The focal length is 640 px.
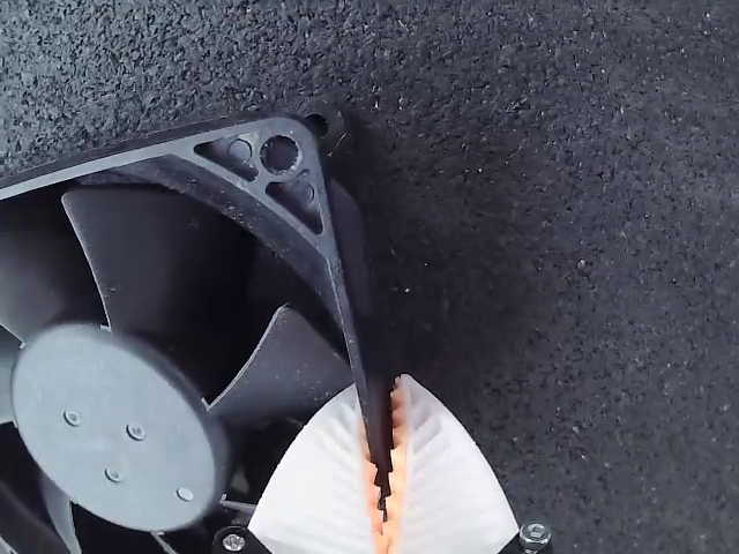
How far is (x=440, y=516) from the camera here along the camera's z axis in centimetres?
11.4

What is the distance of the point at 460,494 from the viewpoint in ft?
0.38

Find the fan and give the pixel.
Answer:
(174, 335)
